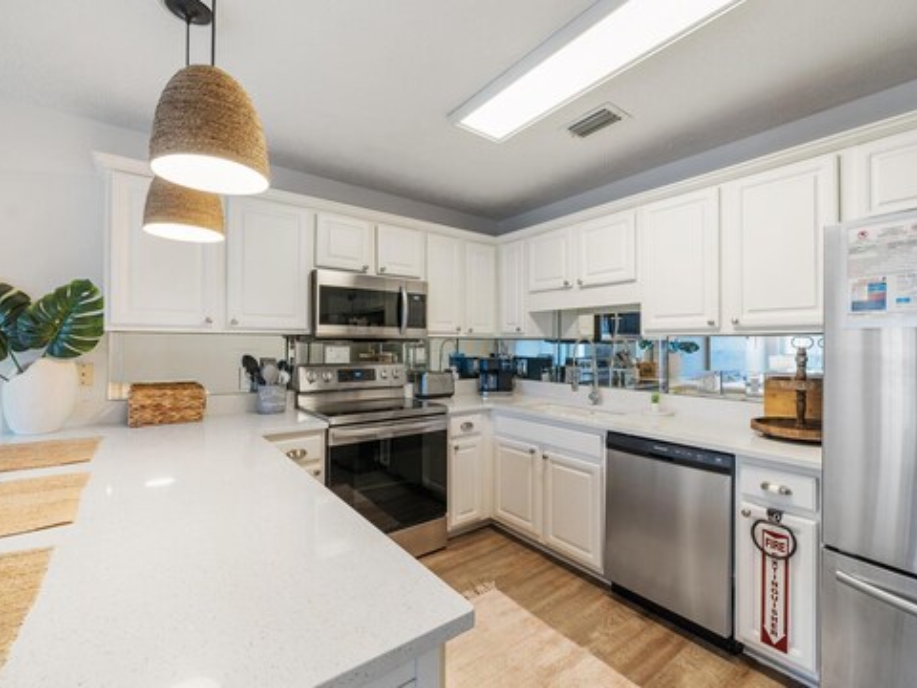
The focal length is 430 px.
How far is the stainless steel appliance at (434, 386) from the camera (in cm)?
312.9
